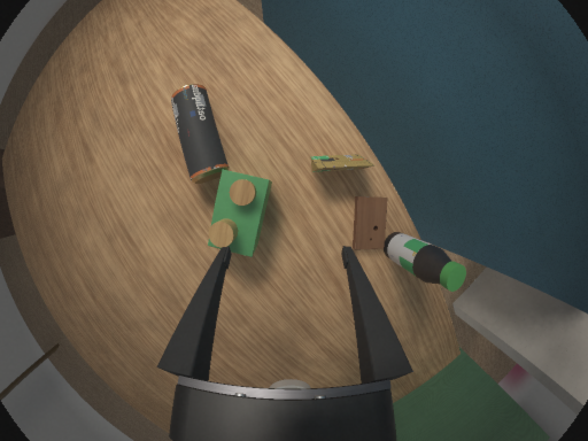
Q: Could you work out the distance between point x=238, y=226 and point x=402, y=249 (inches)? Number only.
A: 8.3
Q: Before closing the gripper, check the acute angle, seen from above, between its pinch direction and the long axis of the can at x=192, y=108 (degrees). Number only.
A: 72
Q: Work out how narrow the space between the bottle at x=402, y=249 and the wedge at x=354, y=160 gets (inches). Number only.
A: 4.3
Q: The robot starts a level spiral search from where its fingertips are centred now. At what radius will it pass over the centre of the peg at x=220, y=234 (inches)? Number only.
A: 2.6
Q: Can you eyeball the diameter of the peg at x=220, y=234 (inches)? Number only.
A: 1.1
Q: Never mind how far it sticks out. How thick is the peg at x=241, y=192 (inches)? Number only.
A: 1.1
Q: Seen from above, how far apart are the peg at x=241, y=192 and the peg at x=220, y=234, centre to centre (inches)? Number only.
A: 1.9
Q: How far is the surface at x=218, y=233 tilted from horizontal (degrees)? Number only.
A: 0
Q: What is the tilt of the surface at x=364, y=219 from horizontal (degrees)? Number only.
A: 0
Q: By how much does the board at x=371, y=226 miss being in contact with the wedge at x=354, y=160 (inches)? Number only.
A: 1.5
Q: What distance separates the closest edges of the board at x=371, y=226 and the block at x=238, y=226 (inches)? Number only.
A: 4.7
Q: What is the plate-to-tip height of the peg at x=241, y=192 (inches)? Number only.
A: 0.5
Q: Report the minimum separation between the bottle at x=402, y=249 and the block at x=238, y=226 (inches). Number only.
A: 7.3
